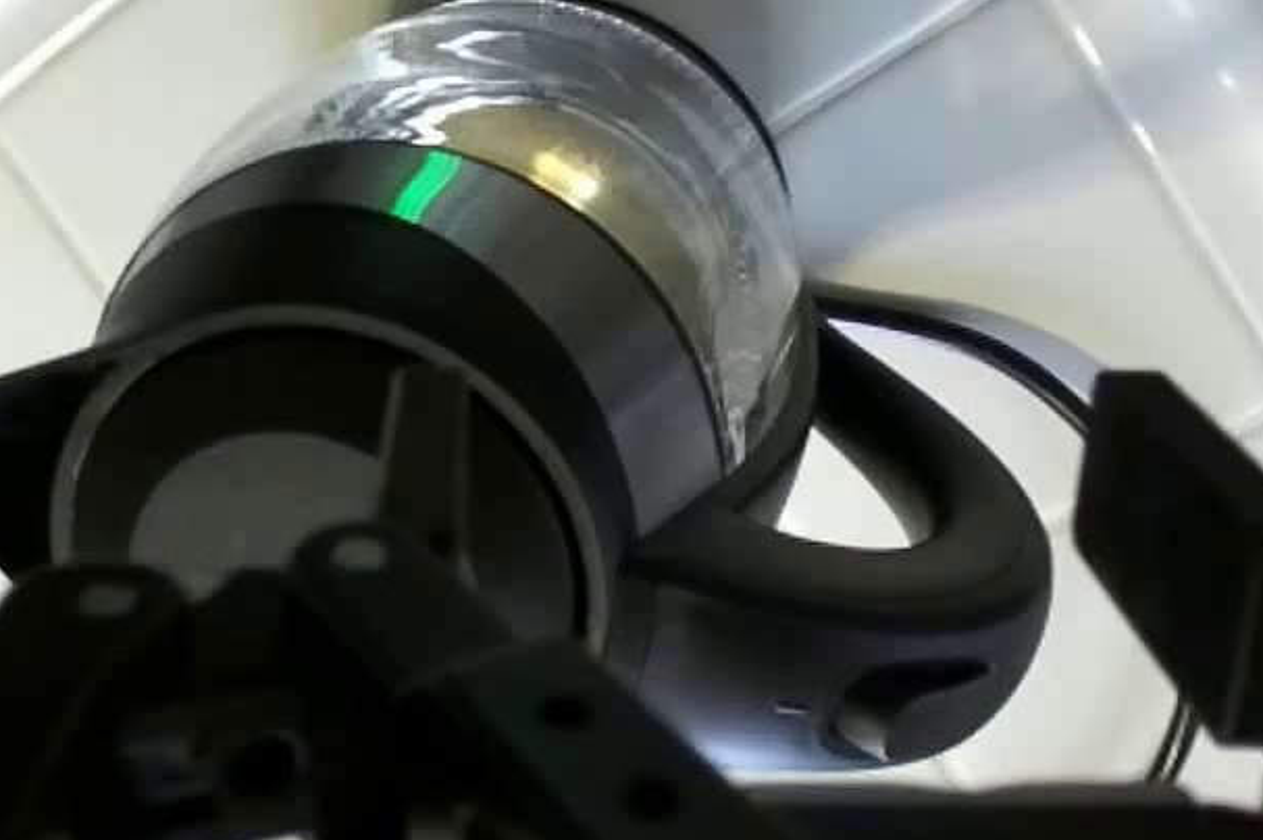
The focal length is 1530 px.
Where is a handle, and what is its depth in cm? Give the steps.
Location: (835, 651)
Edge pixels: (710, 494), (997, 705)
Span in the image = √((997 - 710)² + (705 - 494)²) = 356 px
True span ≈ 6.6 cm
Depth = focal length × true span / span in the image = 1530 × 6.6 / 356 = 28.4 cm
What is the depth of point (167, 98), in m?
0.51
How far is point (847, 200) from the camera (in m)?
0.47
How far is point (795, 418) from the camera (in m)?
0.35
